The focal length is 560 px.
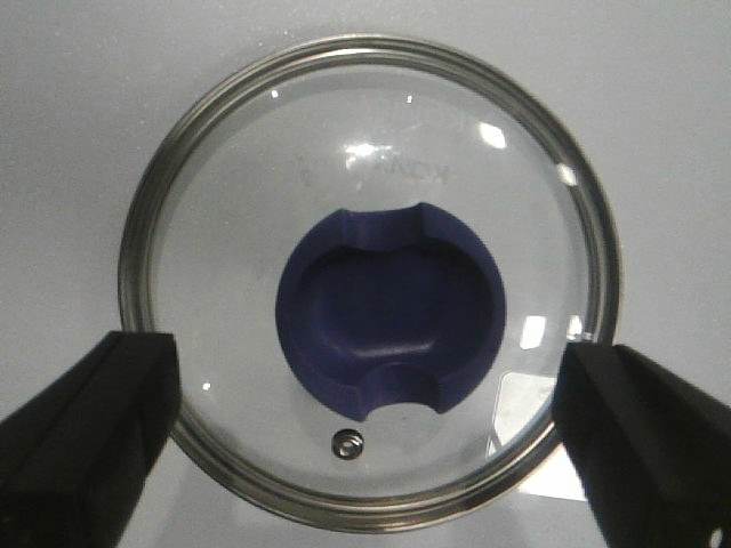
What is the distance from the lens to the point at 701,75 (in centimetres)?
20.5

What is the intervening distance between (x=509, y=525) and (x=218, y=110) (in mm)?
184

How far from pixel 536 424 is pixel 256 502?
10.6 centimetres

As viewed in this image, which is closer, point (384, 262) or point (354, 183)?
point (384, 262)

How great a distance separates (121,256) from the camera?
7.74 inches

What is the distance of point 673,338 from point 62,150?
0.230 metres

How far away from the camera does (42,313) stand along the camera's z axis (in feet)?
0.653

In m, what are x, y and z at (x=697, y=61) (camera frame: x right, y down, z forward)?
(0.120, -0.068, 0.205)

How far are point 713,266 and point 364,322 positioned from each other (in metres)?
0.139

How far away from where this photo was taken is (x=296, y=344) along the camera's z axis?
0.488 feet

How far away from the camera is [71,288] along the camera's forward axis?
0.199 meters

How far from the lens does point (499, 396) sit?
0.208 metres

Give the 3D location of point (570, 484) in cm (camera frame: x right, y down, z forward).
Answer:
(7.7, 8.9, 21.2)

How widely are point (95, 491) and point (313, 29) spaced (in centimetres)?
16.8

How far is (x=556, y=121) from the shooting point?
19.9 centimetres

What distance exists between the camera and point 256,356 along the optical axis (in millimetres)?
203

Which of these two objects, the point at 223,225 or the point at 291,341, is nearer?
the point at 291,341

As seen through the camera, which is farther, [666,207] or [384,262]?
[666,207]

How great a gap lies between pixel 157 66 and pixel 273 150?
4.9 cm

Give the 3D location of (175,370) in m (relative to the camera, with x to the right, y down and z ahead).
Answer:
(-0.034, 0.022, 0.100)

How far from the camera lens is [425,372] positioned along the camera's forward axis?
15.6cm
